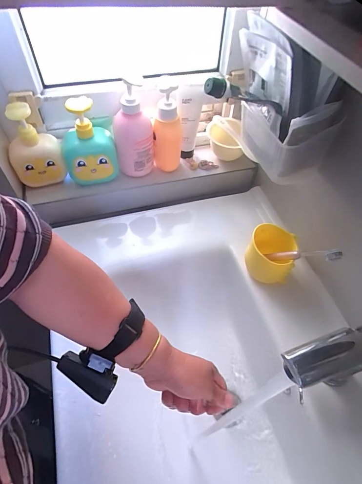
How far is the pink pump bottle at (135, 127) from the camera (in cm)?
58.1
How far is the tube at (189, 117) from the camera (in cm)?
63.3
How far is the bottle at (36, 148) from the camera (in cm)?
54.7
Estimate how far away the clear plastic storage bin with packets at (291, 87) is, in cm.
45.5
